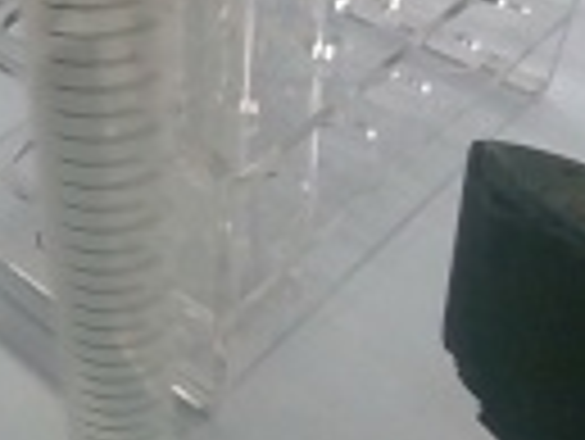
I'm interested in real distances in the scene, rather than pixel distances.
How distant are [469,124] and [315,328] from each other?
8.9 centimetres

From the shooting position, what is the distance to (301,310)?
244mm

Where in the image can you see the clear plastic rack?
(297, 65)

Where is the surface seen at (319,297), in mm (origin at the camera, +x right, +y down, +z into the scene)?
(6, 19, 248)

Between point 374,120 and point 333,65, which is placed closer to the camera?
point 333,65

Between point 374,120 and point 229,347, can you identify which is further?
point 374,120

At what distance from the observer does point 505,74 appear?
307 mm

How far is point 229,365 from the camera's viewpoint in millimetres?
220

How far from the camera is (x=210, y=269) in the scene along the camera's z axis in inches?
7.49

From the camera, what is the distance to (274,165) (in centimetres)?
18.6

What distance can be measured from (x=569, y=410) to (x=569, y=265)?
13mm

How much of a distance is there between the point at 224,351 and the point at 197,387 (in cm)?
1.6

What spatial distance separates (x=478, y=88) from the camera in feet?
1.01

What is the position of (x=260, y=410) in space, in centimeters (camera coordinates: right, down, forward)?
(-0.8, 4.3, 22.5)

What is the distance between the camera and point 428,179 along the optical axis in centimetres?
28.1

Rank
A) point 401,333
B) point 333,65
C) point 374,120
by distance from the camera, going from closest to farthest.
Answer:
point 333,65 < point 401,333 < point 374,120

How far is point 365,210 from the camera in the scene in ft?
0.88

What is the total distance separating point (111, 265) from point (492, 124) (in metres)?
0.20
